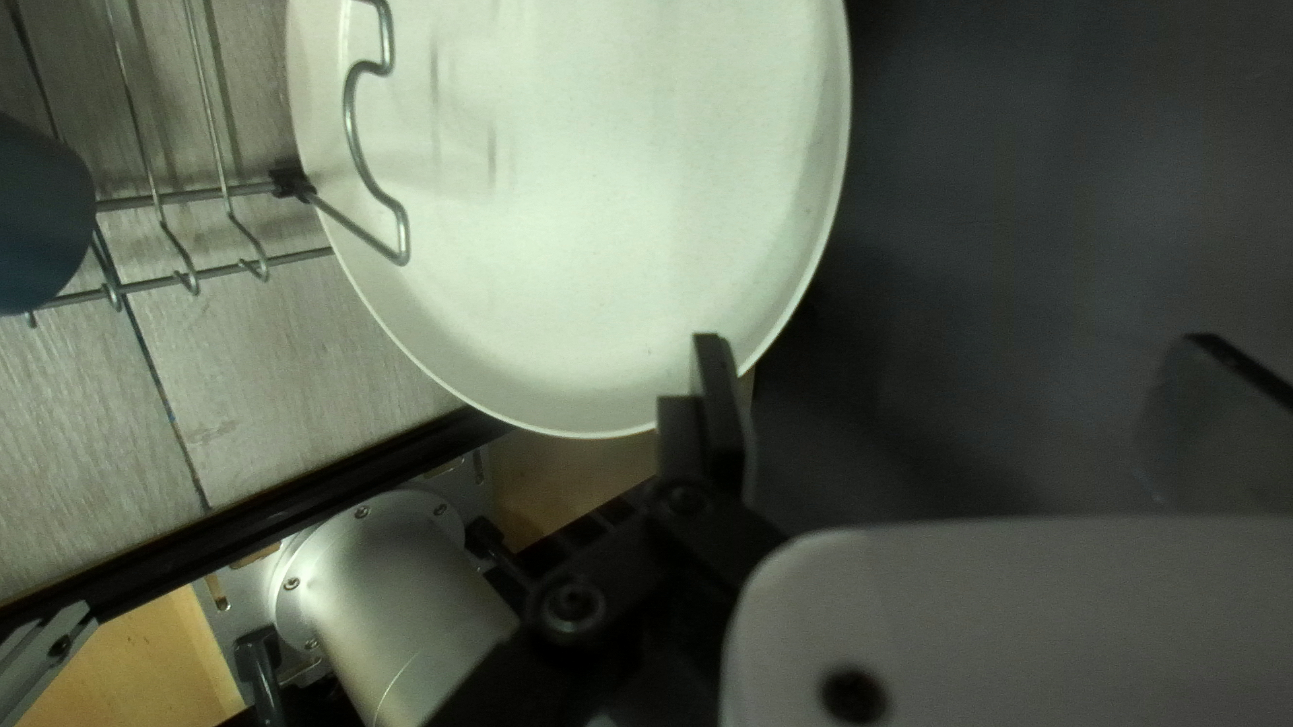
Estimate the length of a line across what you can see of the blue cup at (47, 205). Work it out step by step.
Real size: about 5.4 cm
Edge pixels: (47, 136), (47, 301)
Size in the image = 301 - 136 = 165 px
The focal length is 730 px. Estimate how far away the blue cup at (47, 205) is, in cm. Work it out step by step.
Depth = focal length * real size / size in the image = 730 * 5.4 / 165 = 23.9 cm
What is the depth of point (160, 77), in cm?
30.1
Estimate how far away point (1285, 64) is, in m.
0.40
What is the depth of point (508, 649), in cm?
9.5
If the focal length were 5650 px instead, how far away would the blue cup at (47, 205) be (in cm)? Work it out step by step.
Depth = focal length * real size / size in the image = 5650 * 5.4 / 165 = 184.9 cm
